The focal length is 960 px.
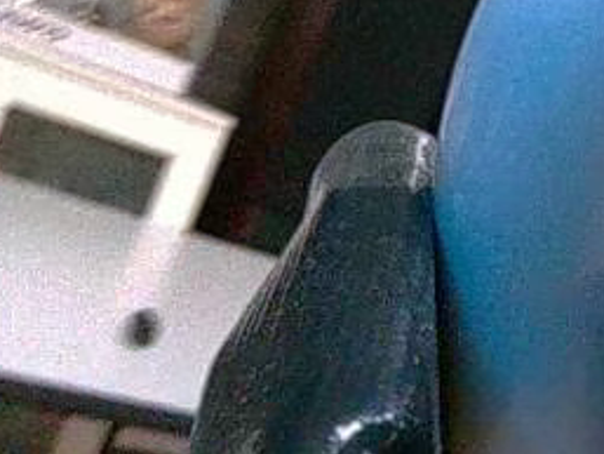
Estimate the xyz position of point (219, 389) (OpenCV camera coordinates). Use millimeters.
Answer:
(-5, 10, 63)

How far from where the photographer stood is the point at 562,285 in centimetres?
7.0

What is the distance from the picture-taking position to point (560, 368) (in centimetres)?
7.6

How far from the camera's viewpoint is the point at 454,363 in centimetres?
7.8

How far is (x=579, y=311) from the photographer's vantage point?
7.1 cm

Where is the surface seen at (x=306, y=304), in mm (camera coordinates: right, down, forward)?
(0, 5, 63)

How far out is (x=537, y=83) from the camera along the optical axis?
0.062m

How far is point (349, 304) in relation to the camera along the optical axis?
0.204ft

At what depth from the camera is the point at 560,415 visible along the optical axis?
79mm

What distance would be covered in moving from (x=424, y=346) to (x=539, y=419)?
0.074 ft

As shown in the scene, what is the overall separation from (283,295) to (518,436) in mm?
29

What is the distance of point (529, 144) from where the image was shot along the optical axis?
64 millimetres

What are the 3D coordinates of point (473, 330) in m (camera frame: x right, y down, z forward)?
(0.014, 0.008, 0.076)

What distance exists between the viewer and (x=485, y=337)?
2.99 inches
